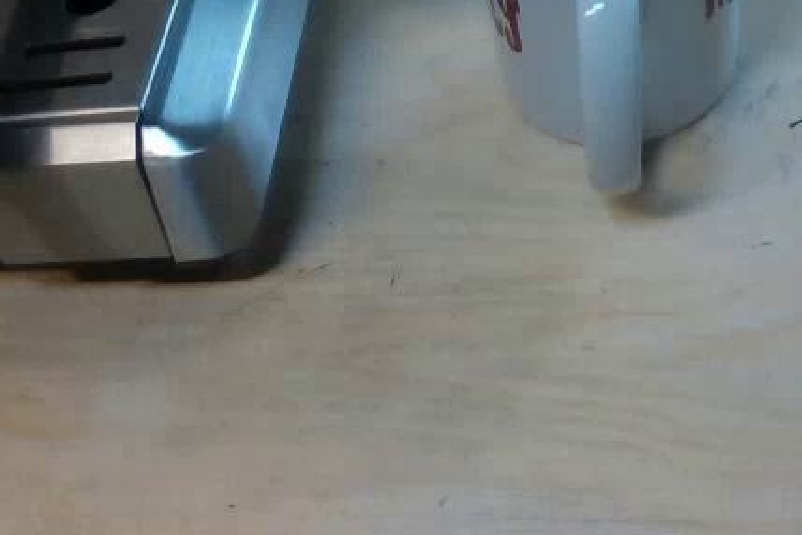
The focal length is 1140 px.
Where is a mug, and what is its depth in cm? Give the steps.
Position in the image: (541, 32)
Opposite edges: (500, 56), (739, 56)
Span in the image = 739 - 500 = 239 px
Physical span ≈ 7.7 cm
Depth = focal length · physical span / span in the image = 1140 · 7.7 / 239 = 36.7 cm
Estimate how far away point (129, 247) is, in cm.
35.3
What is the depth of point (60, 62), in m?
0.348
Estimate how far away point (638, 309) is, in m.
0.339
